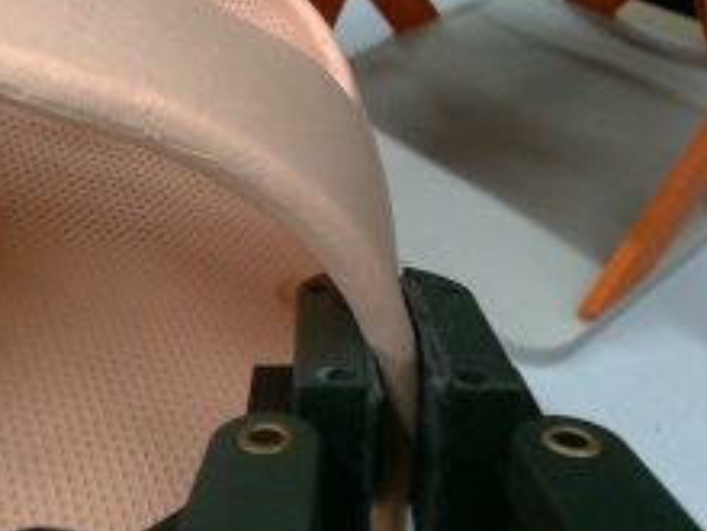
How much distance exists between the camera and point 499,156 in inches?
14.78

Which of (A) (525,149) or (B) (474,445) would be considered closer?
(B) (474,445)

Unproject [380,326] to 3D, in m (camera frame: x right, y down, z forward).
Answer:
(0.003, 0.008, 0.087)

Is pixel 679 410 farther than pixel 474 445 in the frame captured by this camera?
Yes

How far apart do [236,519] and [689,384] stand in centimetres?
26.8

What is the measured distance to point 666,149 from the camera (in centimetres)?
37.3

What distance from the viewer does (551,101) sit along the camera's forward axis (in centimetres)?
41.1

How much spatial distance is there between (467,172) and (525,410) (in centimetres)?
30.2

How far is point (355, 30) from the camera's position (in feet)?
1.647

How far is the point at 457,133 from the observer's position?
39.3 centimetres

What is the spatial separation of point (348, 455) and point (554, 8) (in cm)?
47.7

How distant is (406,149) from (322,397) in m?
0.320

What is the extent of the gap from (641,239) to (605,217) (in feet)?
0.209

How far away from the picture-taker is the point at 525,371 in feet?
0.947

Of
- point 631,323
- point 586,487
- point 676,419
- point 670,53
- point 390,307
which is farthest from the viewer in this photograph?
point 670,53

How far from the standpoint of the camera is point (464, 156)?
14.84 inches

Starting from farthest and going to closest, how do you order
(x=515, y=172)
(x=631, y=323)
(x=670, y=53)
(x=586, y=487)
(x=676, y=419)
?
(x=670, y=53), (x=515, y=172), (x=631, y=323), (x=676, y=419), (x=586, y=487)

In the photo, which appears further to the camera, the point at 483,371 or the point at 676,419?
the point at 676,419

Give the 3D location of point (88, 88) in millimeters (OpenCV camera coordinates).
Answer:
(-28, -19, 72)

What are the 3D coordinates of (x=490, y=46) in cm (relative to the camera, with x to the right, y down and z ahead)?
(8.7, -14.0, 45.6)

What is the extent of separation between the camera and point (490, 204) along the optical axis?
349mm

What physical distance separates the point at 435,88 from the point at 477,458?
0.374 m

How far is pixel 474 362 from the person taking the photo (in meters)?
0.079
